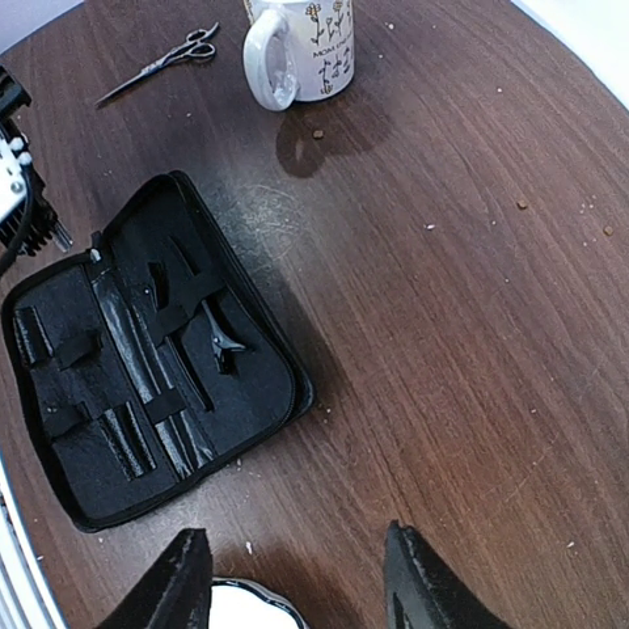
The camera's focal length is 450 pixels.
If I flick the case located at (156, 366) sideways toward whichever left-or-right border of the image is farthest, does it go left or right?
right
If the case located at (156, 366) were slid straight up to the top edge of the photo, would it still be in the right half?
no
